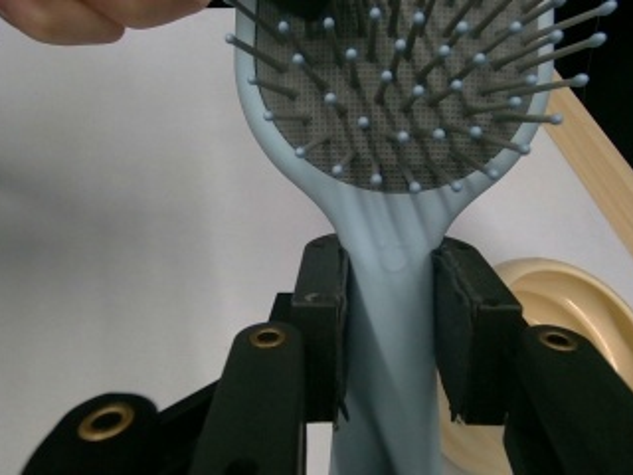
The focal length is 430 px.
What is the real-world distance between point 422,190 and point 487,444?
0.177 meters

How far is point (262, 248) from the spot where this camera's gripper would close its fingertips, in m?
0.205

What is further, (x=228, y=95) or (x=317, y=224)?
(x=228, y=95)

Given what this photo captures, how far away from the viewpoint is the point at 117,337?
0.880 ft

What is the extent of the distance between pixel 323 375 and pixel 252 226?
25.1 cm

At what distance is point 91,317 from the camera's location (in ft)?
0.895

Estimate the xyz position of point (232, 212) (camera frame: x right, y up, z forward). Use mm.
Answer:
(-61, 18, 321)

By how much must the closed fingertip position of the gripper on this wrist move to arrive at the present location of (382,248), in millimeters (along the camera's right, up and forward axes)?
(-3, 6, -26)

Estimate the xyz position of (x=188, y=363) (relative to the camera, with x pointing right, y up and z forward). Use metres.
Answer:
(-0.077, -0.076, 0.265)

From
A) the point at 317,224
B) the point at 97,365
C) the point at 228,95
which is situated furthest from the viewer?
the point at 228,95

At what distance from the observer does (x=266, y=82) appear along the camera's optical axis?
0.086m

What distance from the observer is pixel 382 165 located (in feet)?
0.282

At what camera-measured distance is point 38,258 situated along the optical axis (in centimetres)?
28.9

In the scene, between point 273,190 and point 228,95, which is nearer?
point 273,190

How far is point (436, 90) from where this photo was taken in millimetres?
85

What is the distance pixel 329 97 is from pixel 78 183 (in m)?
0.294

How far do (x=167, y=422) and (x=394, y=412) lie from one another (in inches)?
1.67

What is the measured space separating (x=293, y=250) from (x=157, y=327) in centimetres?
10.2

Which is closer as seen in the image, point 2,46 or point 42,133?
point 42,133

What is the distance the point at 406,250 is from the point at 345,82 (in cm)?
3.6

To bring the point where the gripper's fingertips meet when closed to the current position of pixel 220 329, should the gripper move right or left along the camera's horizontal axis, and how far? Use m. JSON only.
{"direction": "left", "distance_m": 0.076}

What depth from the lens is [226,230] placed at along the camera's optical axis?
0.313m

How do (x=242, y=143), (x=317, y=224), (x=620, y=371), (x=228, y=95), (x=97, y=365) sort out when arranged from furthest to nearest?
(x=228, y=95)
(x=242, y=143)
(x=317, y=224)
(x=97, y=365)
(x=620, y=371)

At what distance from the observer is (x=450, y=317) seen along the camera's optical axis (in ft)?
0.258

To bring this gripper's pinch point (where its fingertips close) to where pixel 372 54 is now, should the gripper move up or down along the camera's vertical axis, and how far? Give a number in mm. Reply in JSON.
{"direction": "up", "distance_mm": 44}

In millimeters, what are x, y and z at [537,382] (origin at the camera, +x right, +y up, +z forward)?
(32, -21, 59)

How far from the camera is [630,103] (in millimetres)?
1078
